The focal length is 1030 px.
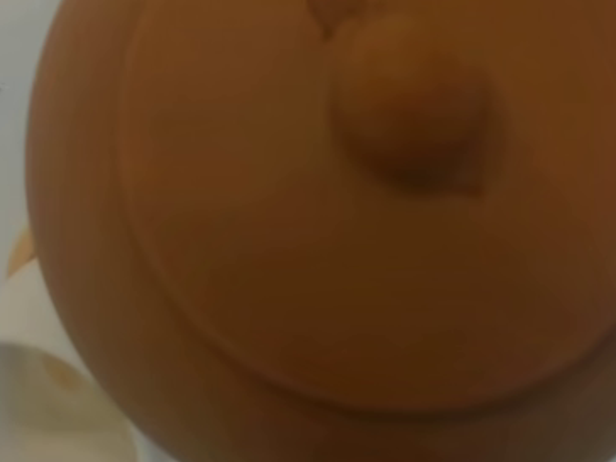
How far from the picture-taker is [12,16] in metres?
0.24

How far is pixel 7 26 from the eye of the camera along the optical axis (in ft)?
0.79

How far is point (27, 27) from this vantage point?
0.787 ft

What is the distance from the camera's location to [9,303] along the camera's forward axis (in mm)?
224

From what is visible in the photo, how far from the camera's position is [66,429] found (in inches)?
9.62
